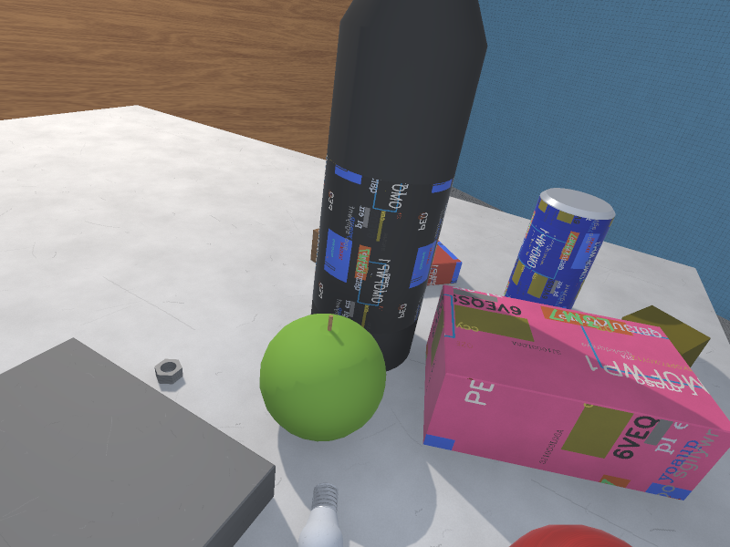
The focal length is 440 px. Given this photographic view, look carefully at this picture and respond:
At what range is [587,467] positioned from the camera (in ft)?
0.916

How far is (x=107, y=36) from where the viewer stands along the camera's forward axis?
205.6cm

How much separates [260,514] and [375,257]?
0.163 metres

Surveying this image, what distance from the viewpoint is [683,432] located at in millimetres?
254

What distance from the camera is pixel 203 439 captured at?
0.238 m

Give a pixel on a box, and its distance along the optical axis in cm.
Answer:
[568,395], 25.7 cm

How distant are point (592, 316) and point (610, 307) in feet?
0.578

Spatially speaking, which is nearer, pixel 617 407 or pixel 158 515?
pixel 158 515

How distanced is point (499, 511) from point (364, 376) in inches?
4.47

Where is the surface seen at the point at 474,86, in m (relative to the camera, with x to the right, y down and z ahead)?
(0.064, -0.109, 0.256)

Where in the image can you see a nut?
(169, 366)

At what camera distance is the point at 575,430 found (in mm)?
265

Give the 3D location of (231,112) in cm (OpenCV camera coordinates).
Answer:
(-78.6, -94.8, 257.6)

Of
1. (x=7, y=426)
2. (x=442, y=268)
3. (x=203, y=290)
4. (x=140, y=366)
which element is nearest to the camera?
(x=7, y=426)

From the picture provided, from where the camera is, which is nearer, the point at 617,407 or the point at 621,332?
the point at 617,407

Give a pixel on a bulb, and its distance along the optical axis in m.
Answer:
[322,520], 0.218 m

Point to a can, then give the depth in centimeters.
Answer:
[559,247], 39.1 centimeters

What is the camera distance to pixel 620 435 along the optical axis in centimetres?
26.2

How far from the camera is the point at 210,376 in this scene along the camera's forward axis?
0.316m

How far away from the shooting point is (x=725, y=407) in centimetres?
36.7

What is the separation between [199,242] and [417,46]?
33.9 centimetres
